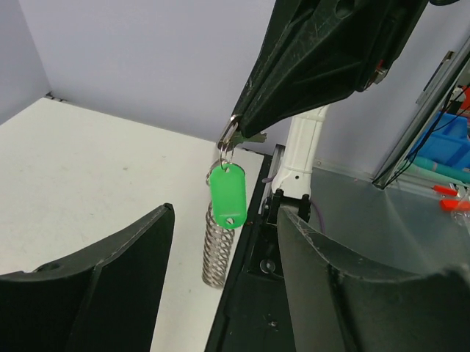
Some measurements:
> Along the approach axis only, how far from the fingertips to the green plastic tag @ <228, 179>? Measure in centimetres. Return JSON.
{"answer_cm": 2.6}
